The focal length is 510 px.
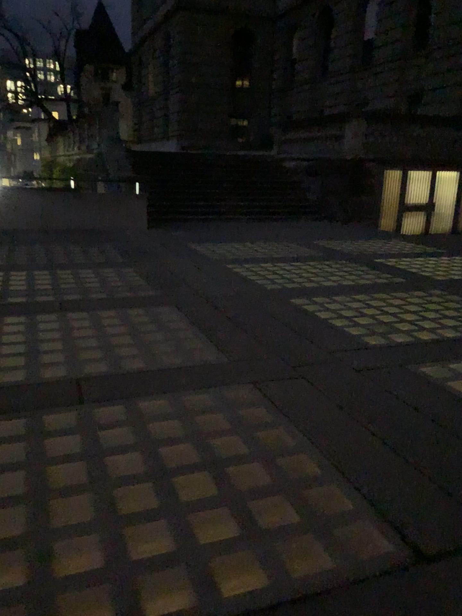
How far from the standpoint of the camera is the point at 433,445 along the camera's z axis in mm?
2803

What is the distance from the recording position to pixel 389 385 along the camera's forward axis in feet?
11.8

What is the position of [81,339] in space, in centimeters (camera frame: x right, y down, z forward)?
(-121, 31, 420)

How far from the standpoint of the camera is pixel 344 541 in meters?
2.05

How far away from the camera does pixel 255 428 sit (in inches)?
114

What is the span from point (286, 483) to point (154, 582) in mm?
810

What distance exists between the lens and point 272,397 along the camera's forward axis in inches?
131

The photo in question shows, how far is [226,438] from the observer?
2.79 meters

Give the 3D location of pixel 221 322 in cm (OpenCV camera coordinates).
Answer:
(-8, 20, 482)

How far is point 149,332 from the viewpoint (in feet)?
14.6

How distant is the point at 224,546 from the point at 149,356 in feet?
6.83

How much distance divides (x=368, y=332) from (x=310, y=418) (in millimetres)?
1935

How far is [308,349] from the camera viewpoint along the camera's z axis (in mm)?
4266

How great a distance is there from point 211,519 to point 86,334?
2529 mm

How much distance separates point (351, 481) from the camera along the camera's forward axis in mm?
2449

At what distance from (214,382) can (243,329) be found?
120 cm

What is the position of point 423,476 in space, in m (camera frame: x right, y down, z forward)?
(0.95, 0.86, 2.51)
